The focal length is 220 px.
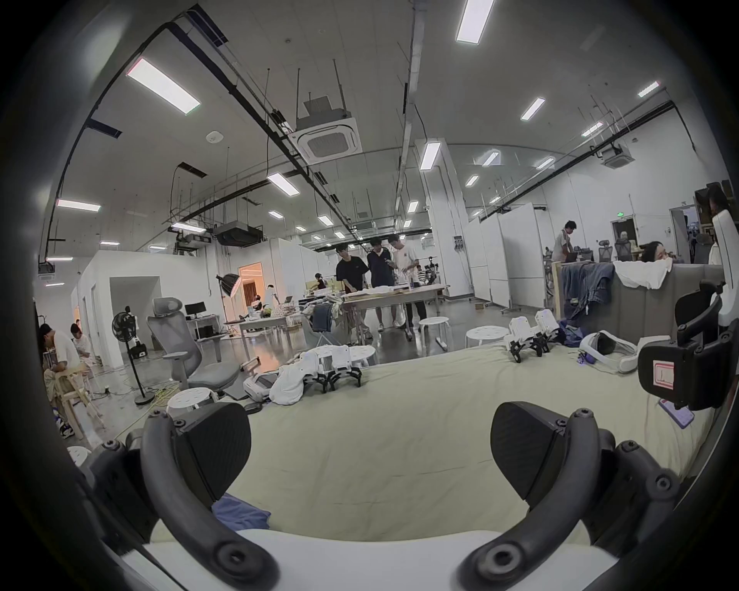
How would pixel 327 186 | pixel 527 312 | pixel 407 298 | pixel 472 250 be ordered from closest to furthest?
pixel 407 298, pixel 527 312, pixel 472 250, pixel 327 186

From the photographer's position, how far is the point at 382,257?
3.83m

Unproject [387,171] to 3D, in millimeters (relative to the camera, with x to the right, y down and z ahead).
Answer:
(591, -4337, 6801)

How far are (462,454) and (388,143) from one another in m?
7.14

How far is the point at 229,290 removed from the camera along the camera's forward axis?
609.6cm

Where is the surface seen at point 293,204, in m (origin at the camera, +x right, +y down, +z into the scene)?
(-2.743, -3.262, 7.049)

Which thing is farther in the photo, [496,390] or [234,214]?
[234,214]

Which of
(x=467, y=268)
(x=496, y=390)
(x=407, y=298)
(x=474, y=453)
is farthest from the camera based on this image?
(x=467, y=268)

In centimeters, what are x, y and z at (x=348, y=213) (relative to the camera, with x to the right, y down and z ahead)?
(-82.2, -321.5, 808.7)

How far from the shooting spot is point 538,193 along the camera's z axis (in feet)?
20.47

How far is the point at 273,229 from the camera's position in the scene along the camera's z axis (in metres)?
7.20

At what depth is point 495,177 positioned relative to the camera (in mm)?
6552

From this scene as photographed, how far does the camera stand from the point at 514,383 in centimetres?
64.8

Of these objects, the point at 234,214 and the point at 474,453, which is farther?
the point at 234,214

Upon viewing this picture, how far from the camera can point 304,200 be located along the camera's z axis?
22.553ft

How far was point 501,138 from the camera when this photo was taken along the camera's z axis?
5096 mm

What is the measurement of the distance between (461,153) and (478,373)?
25.213 feet

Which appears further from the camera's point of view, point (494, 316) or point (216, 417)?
point (494, 316)

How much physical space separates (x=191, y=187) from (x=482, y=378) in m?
8.44

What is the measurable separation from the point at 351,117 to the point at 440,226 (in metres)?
4.24

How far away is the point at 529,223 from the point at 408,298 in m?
2.49

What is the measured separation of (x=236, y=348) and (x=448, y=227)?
658.1cm

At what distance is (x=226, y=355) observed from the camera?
4.00 metres
